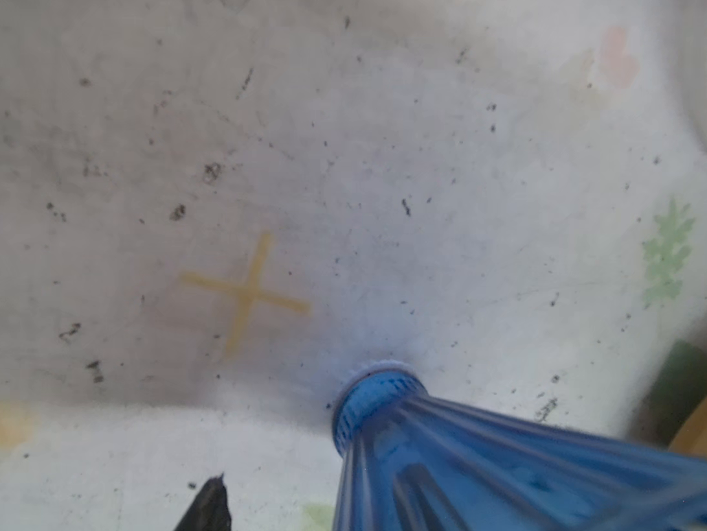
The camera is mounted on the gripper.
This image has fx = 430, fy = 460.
Operator: Which sits closer to the camera, the spot at pixel (x=472, y=395) or the spot at pixel (x=18, y=389), in this frame? Tell me briefly.
Robot: The spot at pixel (x=18, y=389), by the look of it.
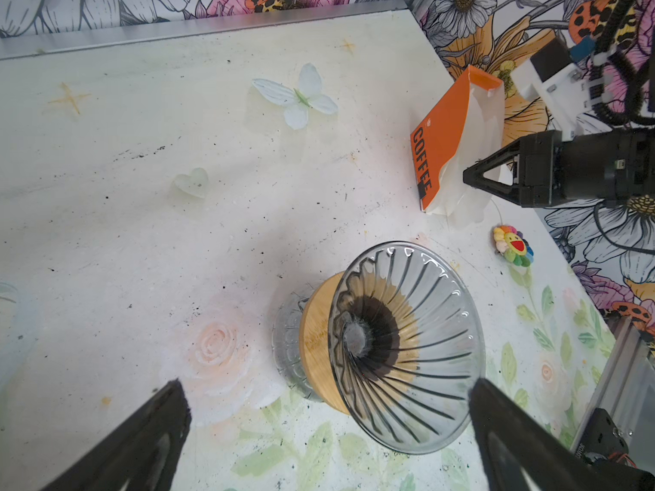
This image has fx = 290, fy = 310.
Operator: Which sits closer to the camera, the spot at pixel (x=459, y=166) or the spot at pixel (x=336, y=446), in this frame? Tell me briefly.
Robot: The spot at pixel (x=336, y=446), by the look of it.
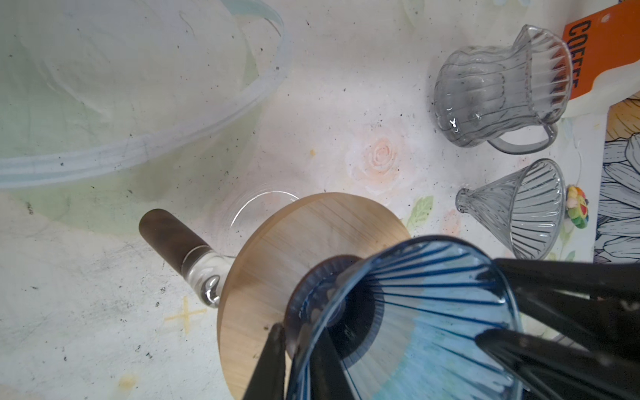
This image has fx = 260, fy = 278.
Operator: Which sits closer to the camera, the spot at pixel (x=182, y=349) or the spot at pixel (x=520, y=0), in this frame? Tell me briefly.
Robot: The spot at pixel (x=182, y=349), by the look of it.
